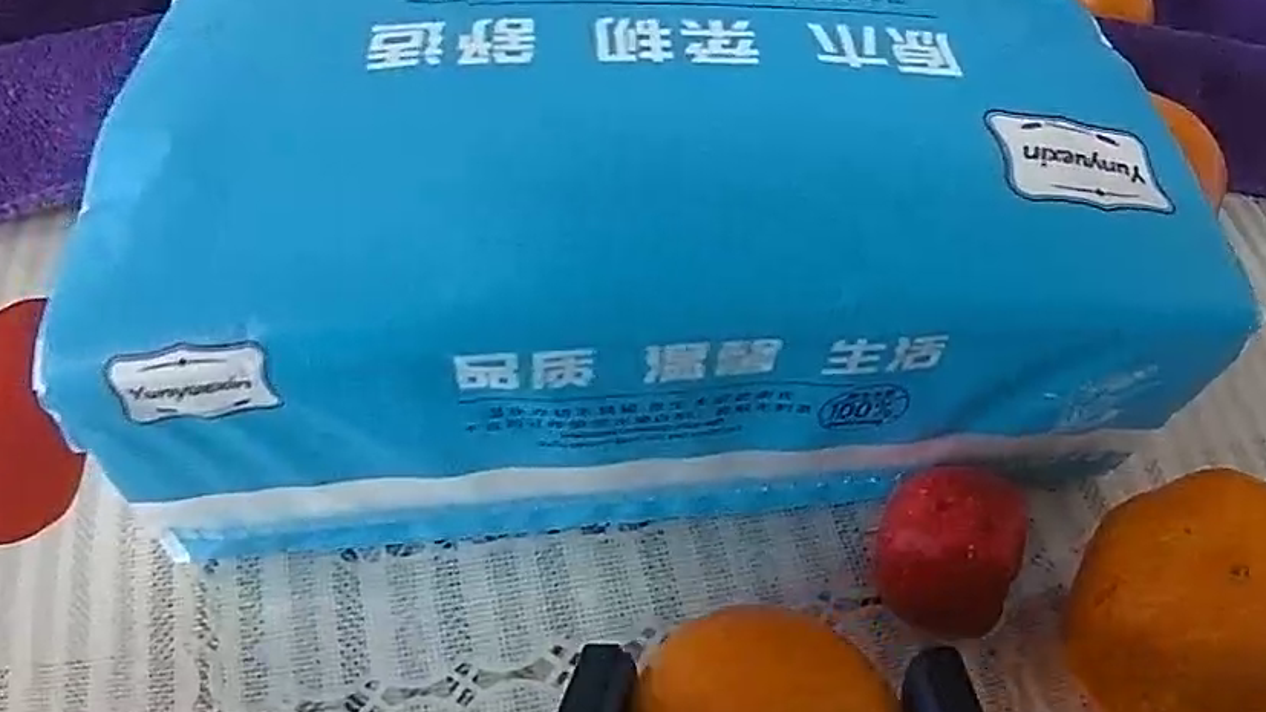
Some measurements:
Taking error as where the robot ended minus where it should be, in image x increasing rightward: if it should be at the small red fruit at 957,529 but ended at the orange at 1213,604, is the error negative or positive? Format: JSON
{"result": "positive"}
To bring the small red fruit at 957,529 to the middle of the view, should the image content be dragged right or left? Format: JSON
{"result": "left"}
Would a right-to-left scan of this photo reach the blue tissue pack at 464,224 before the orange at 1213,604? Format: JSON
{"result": "no"}
